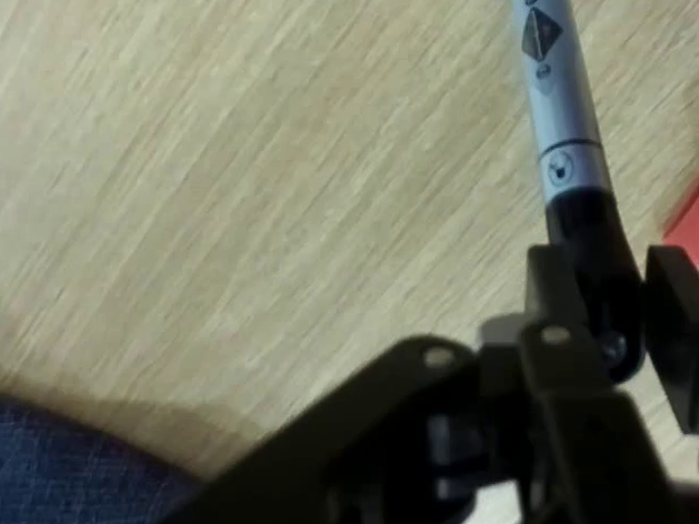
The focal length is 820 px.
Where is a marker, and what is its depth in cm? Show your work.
Pixel: (580, 204)
Opposite edges: (536, 161), (601, 145)
Span in pixels = √((601 − 536)² + (161 − 145)²) = 67 px
Actual span ≈ 1.6 cm
Distance = focal length × actual span ÷ span in pixels = 820 × 1.6 ÷ 67 = 19.6 cm
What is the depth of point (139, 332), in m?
0.318
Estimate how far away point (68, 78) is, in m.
0.291
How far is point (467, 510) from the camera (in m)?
0.125
